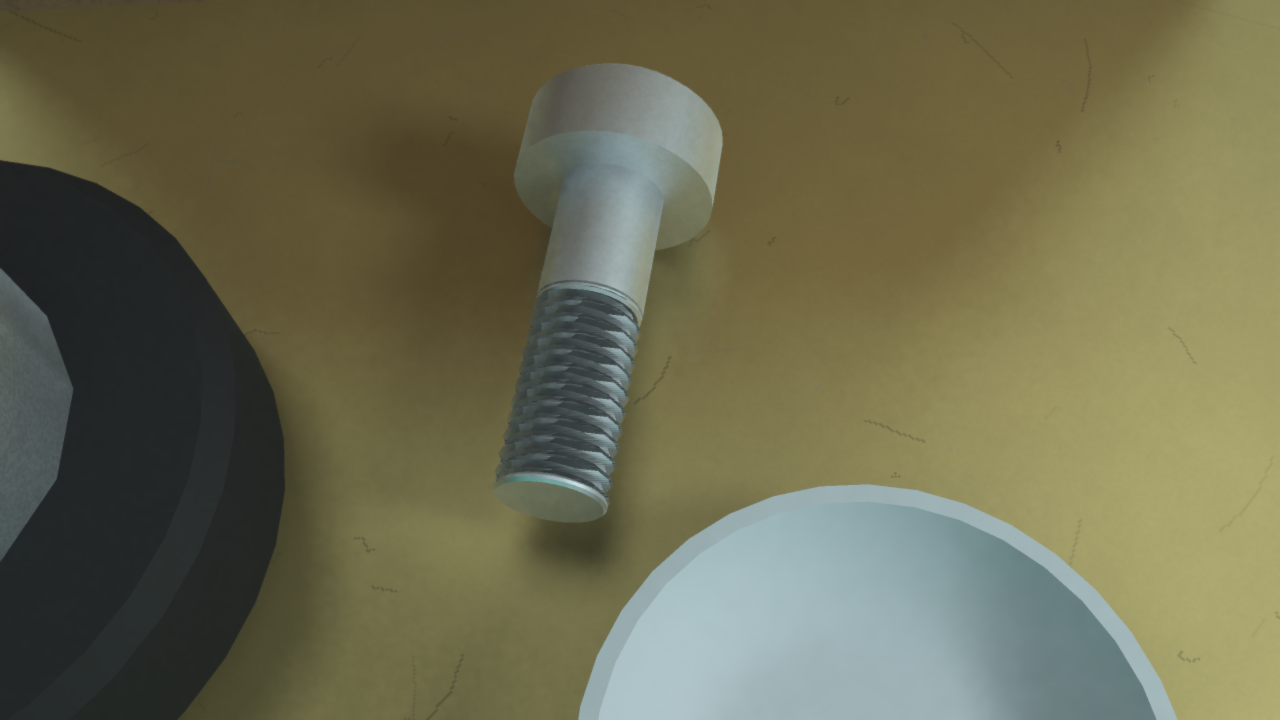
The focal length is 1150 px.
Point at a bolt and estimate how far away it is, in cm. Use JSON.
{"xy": [597, 268], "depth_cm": 19.9}
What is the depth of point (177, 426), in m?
0.179
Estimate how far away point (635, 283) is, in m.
0.202
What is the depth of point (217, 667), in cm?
19.3
